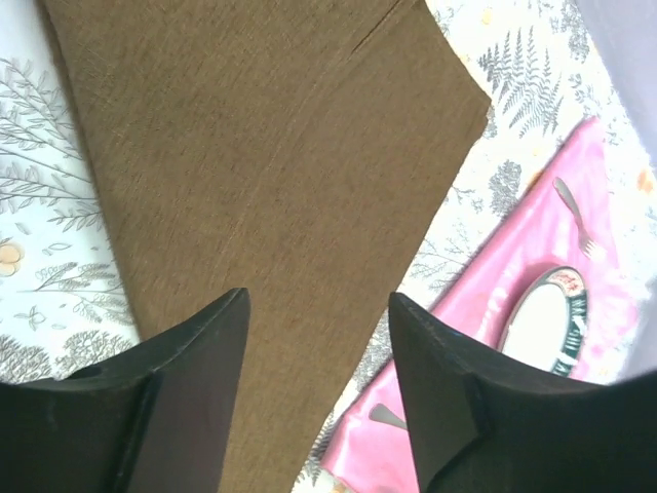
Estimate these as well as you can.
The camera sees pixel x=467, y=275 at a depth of 39.9 centimeters.
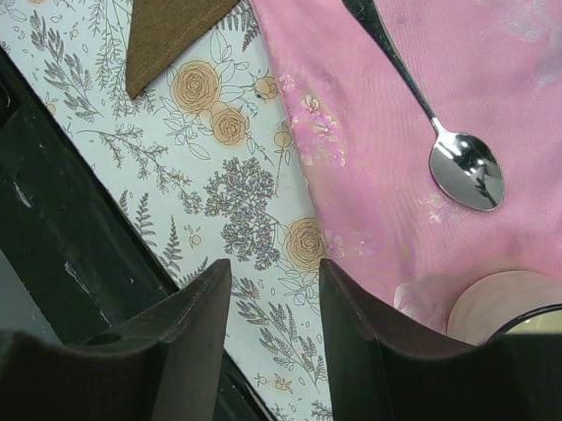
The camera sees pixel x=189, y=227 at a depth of 30.1 centimeters.
